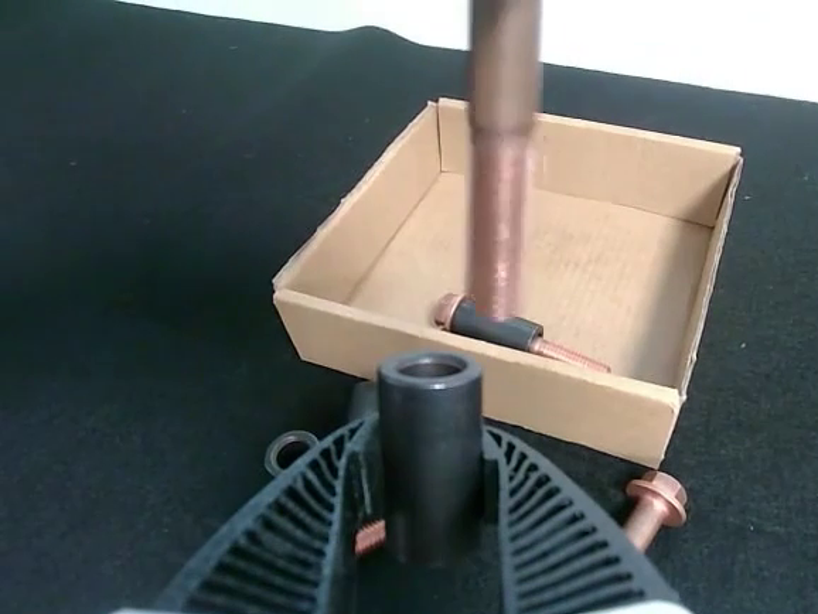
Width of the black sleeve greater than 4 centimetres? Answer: no
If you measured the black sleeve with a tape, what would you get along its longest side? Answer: 3.9 centimetres
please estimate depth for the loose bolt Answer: 21.4 centimetres
